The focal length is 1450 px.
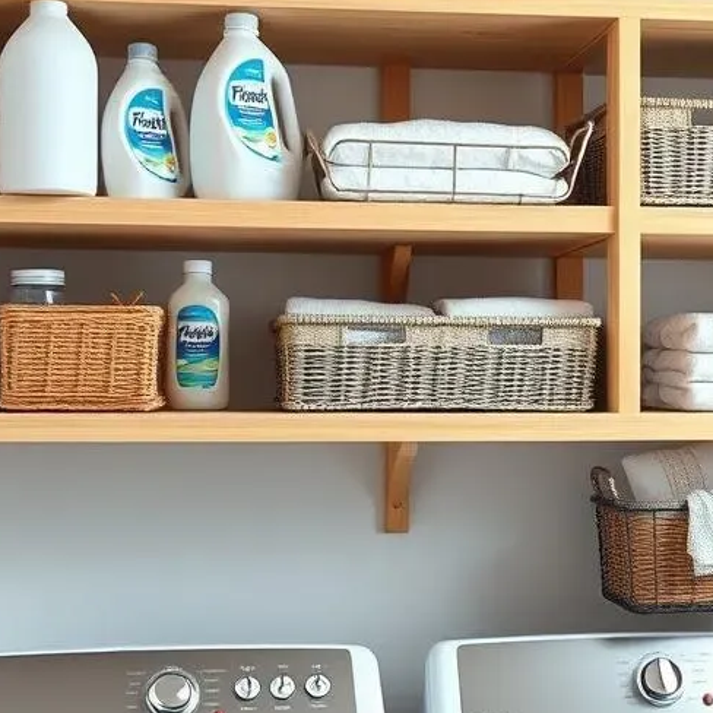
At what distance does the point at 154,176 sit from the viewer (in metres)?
2.02

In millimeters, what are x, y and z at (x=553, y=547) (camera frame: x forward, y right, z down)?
(2450, 334, 324)

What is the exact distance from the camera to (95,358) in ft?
6.50

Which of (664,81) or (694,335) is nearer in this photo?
(694,335)

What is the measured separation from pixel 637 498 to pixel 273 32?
0.90 meters

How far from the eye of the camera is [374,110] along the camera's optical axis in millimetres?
2415

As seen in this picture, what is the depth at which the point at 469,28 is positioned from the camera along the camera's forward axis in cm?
213

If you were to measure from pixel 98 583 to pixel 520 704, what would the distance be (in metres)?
0.72

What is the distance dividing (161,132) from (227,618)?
820 mm

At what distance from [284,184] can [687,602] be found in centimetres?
86

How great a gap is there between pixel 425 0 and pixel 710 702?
1.11 m

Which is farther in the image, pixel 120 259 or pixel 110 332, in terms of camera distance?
pixel 120 259

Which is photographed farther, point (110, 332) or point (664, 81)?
point (664, 81)

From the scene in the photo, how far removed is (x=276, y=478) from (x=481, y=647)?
465mm

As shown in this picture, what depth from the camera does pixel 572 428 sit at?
80.1 inches

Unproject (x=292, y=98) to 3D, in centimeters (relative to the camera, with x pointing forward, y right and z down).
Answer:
(218, -9, -38)

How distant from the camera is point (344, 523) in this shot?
2.42 metres

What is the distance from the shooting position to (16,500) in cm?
237

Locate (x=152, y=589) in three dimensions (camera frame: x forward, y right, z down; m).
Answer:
(2.38, -0.33, 0.38)

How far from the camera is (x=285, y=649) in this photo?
2143 mm

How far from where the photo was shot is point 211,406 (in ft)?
6.82
